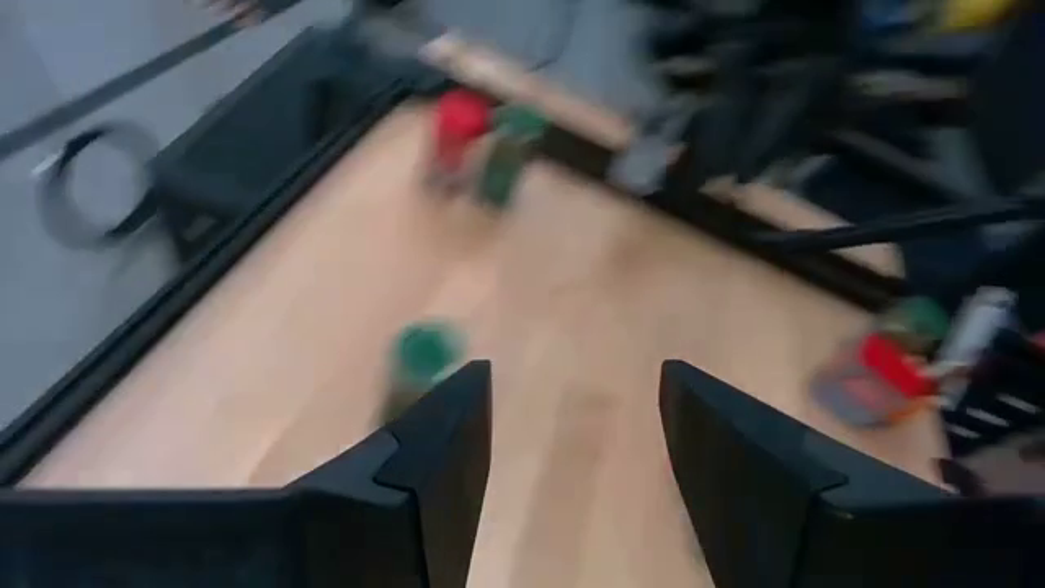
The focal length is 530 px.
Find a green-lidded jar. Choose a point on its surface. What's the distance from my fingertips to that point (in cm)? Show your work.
Where the fingertips would meet: at (575, 391), depth: about 11.0 cm
Green-lidded jar: at (520, 124), depth: about 50.4 cm
Ahead = object depth - fingertip depth = 50.4 - 11.0 = 39.4 cm
Right of the fingertips: about -1.7 cm
Down from the fingertips: about -18.5 cm
Straight-line distance = sqrt(ahead^2 + right^2 + down^2) = sqrt(39.4^2 + (-1.7)^2 + (-18.5)^2) = 43.6 cm
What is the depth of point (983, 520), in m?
0.039
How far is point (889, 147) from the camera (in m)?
0.852
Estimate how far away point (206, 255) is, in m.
0.419
